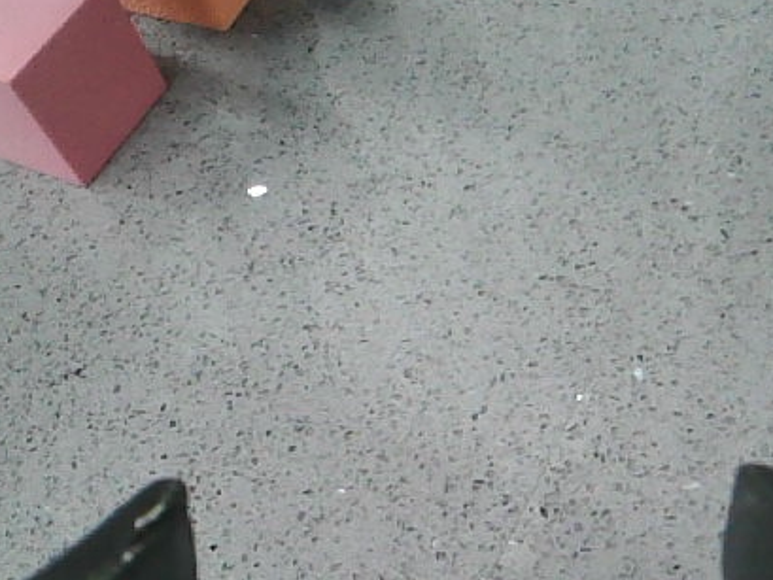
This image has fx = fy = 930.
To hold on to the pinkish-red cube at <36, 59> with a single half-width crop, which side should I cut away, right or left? Right
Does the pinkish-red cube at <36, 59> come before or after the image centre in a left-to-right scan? Before
